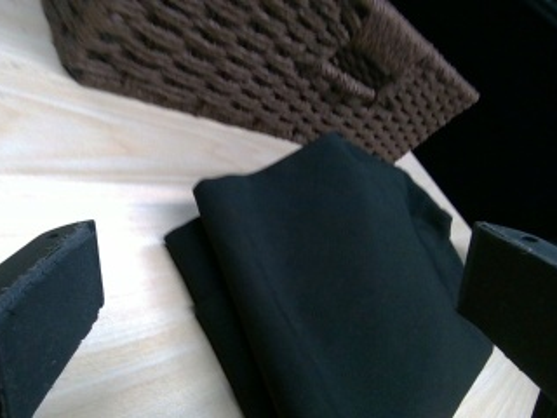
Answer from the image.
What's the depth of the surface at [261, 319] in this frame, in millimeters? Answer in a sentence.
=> The surface at [261, 319] sits 145 millimeters from the camera.
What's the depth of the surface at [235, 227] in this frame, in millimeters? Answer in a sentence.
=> The surface at [235, 227] sits 159 millimeters from the camera.
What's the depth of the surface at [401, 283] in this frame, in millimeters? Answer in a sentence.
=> The surface at [401, 283] sits 197 millimeters from the camera.
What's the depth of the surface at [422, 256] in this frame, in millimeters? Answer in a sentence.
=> The surface at [422, 256] sits 224 millimeters from the camera.
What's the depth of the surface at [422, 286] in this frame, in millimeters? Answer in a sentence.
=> The surface at [422, 286] sits 208 millimeters from the camera.
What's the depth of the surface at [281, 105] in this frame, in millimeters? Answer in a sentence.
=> The surface at [281, 105] sits 283 millimeters from the camera.
